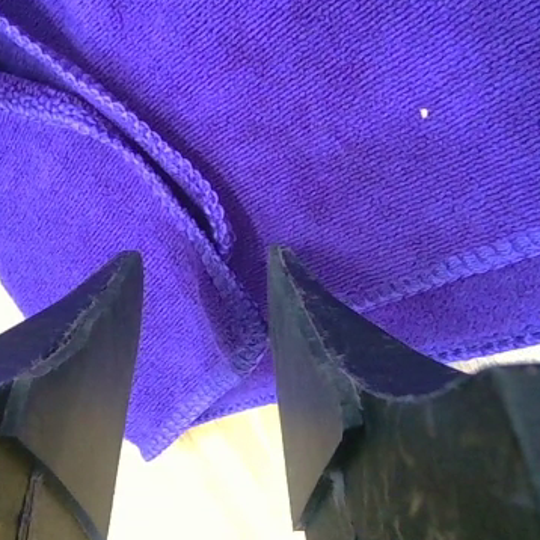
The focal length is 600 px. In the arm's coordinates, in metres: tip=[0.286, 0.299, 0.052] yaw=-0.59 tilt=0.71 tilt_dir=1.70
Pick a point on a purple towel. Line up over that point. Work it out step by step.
Purple towel: at (394, 50)
Where the gripper would land: (215, 255)
Gap right in the picture: about 0.039 m
Gap up in the picture: about 0.053 m
Picture right, in the arm's axes = (cos(yaw), sin(yaw)) = (cos(-0.59), sin(-0.59)) = (0.831, -0.556)
Picture up, in the arm's axes = (-sin(yaw), cos(yaw)) = (0.556, 0.831)
Move = gap right * picture right + gap up * picture up = 0.039 * (0.831, -0.556) + 0.053 * (0.556, 0.831) = (0.062, 0.022) m
Goal = tip + move = (0.286, 0.299) + (0.062, 0.022) = (0.348, 0.321) m
Distance to move = sqrt(0.062^2 + 0.022^2) = 0.066 m
Lined up before moving (within 0.02 m)? 0.066 >= 0.02, so no
